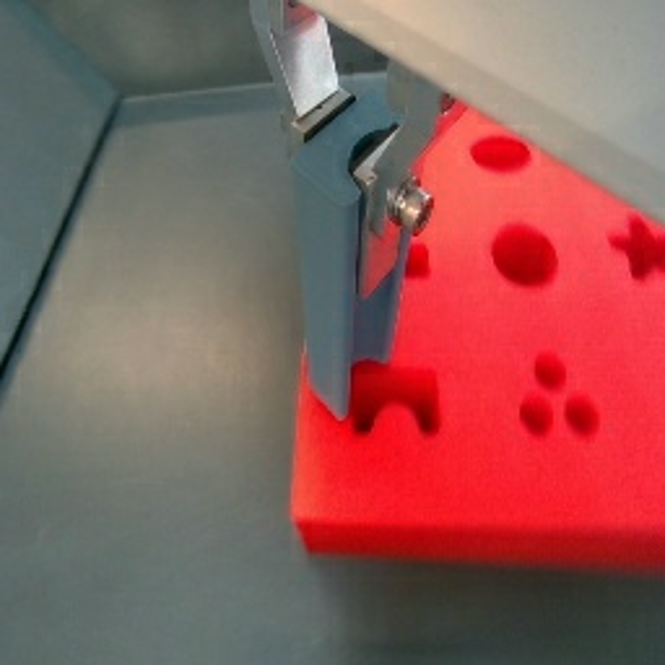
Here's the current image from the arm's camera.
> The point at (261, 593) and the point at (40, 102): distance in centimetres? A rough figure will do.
38
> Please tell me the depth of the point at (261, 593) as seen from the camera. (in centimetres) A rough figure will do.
21
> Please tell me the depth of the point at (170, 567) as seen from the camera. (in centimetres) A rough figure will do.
22
